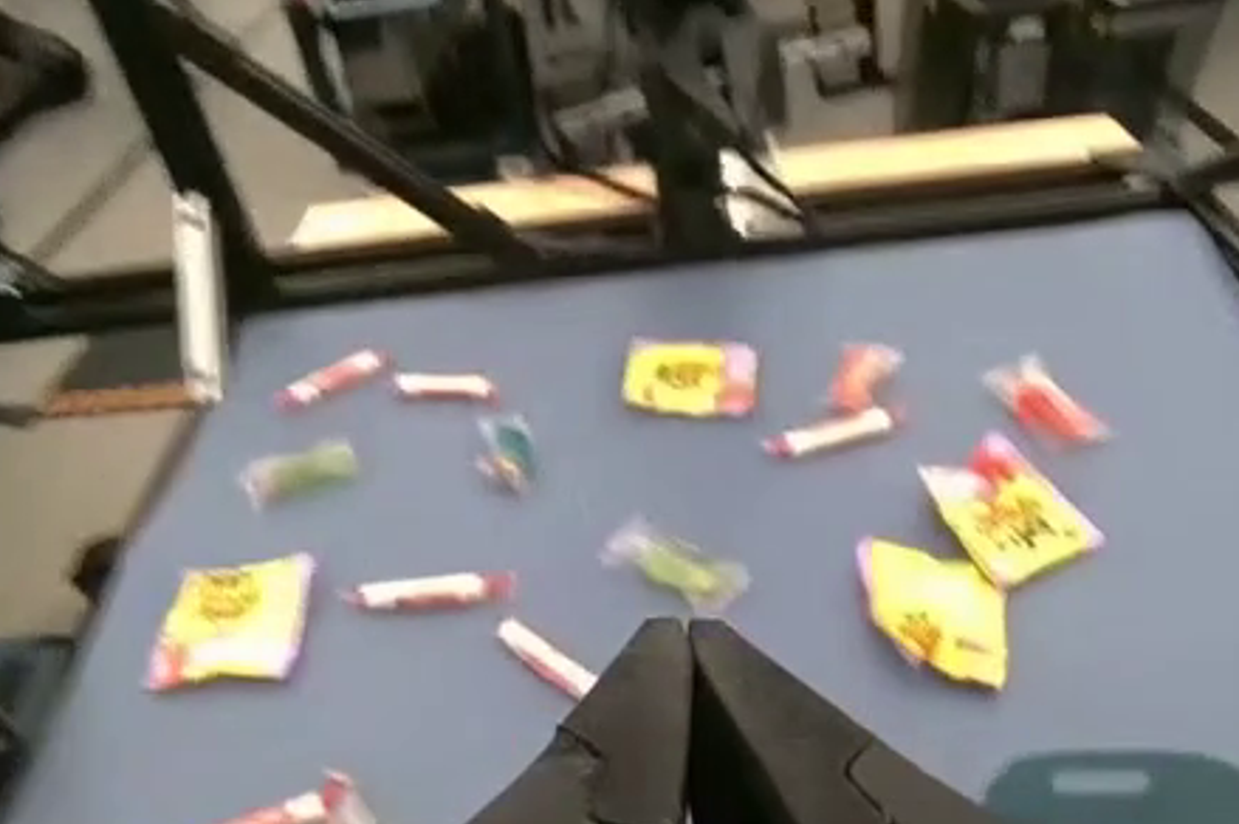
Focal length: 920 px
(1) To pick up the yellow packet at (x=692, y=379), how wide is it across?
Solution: 3.3 inches.
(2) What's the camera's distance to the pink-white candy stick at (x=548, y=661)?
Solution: 17.6 inches.
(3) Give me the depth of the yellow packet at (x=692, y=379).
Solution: 23.5 inches.
